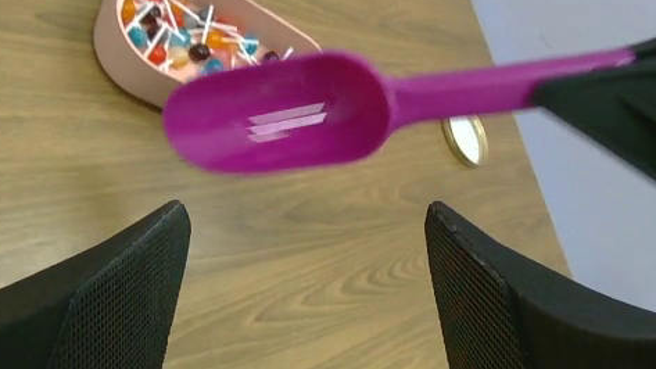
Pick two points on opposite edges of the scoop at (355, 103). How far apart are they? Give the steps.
True span ≈ 23.2 cm
Endpoints: (166, 135), (634, 57)
Span in pixels = √((634 - 166)² + (135 - 57)²) = 474 px
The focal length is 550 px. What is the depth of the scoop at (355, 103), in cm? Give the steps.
Depth = focal length · true span / span in pixels = 550 · 23.2 / 474 = 26.9 cm
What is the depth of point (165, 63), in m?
0.37
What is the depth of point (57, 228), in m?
0.29
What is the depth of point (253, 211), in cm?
39.9
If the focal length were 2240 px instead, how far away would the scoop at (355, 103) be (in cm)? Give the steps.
Depth = focal length · true span / span in pixels = 2240 · 23.2 / 474 = 109.6 cm
